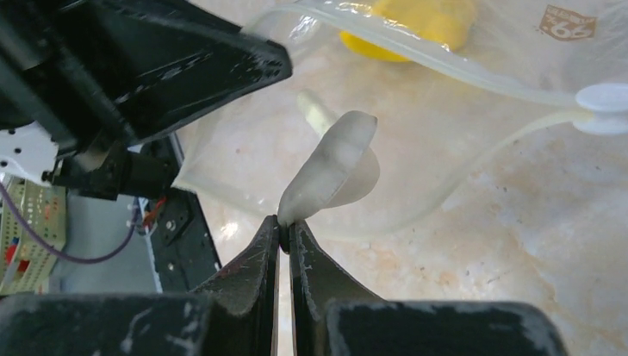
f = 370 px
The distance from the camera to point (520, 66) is 10.0 in.
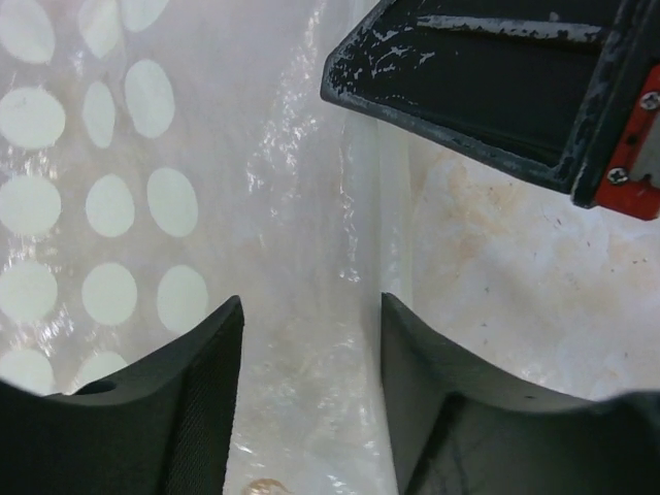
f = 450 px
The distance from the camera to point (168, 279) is 9.4 in.
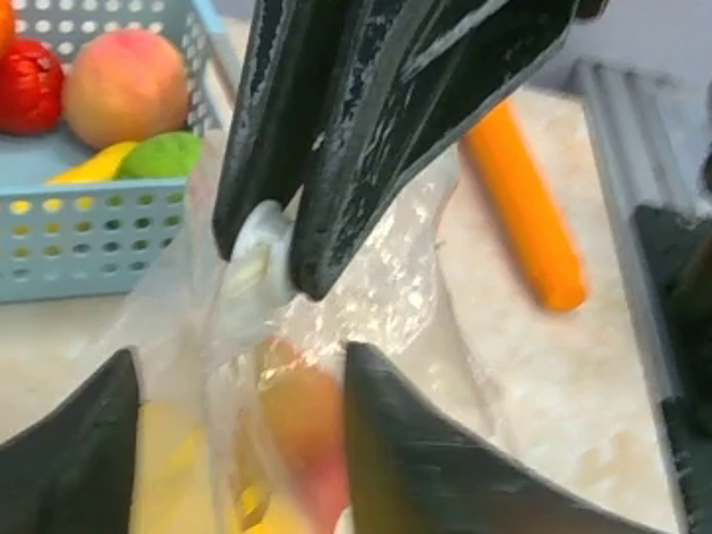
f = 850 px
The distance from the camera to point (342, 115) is 5.0 in.
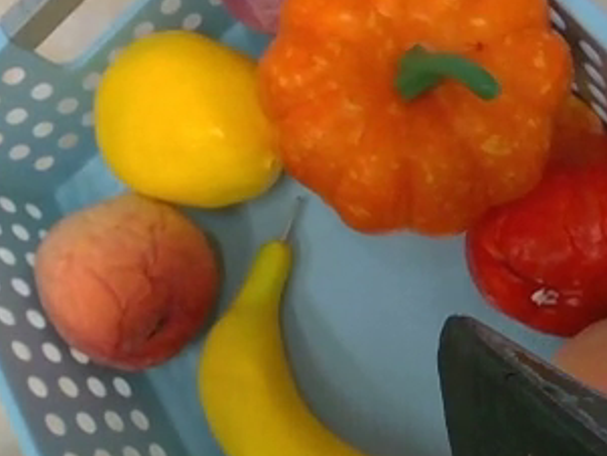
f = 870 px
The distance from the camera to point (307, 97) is 8.7 in.
